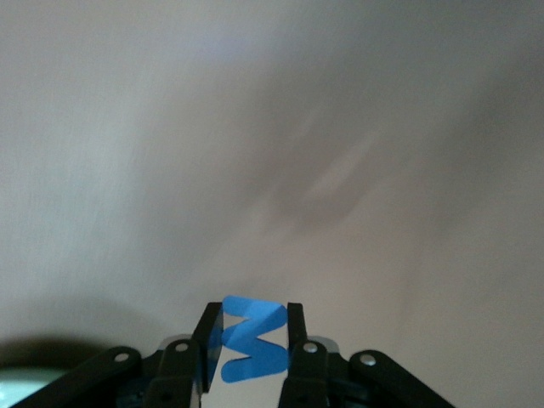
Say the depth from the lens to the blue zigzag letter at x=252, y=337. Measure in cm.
14.4 centimetres or so.
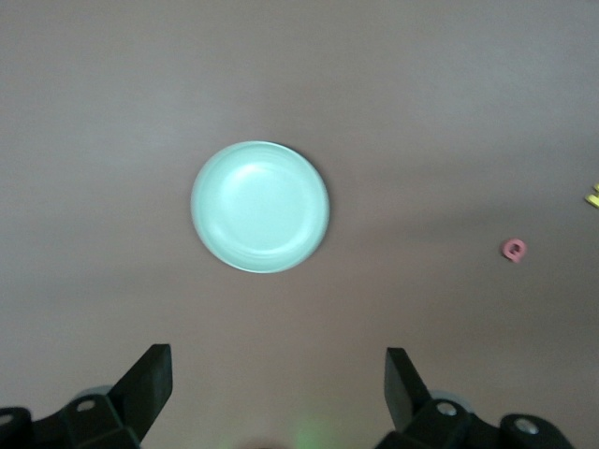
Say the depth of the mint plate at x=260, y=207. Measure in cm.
56.3 centimetres or so.
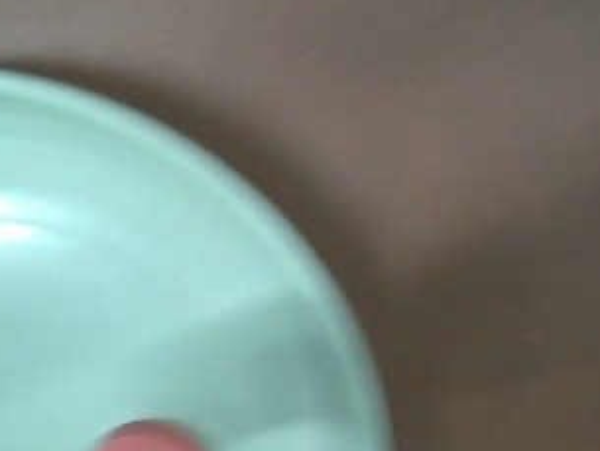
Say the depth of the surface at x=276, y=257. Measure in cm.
17.6 centimetres or so.
